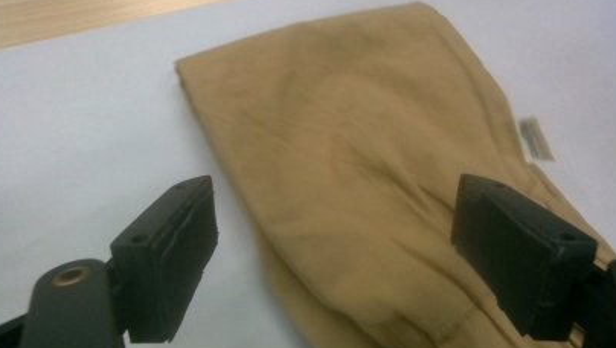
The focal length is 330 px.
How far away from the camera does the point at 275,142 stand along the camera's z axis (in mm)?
165

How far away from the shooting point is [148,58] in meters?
0.201

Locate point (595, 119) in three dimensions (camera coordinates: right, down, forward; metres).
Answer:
(0.201, -0.038, 0.233)

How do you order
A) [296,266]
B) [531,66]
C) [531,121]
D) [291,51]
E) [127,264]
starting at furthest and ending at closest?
[531,66]
[531,121]
[291,51]
[296,266]
[127,264]

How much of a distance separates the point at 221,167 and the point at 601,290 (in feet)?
0.486

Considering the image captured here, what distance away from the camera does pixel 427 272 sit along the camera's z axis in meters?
0.125

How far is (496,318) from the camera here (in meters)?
0.121

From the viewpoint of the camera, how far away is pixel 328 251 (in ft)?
0.400

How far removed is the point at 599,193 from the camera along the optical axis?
0.649 feet

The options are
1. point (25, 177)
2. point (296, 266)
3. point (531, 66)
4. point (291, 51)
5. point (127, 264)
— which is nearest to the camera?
point (127, 264)

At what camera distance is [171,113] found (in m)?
0.182

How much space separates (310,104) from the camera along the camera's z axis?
0.185 meters

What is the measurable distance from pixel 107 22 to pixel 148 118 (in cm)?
12.2

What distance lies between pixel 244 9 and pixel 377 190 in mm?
170

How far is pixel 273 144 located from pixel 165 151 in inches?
2.23

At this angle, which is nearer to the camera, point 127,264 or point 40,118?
point 127,264

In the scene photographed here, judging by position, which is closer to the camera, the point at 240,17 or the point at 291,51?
the point at 291,51

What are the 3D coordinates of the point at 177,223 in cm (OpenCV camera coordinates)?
(-3.0, 1.1, 7.4)

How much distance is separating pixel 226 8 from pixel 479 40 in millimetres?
197

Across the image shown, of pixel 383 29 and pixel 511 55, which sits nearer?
pixel 383 29

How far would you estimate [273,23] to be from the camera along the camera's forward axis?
0.236 m

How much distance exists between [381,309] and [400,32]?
0.177 meters

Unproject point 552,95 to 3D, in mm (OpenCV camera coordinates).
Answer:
(177, -57, 240)
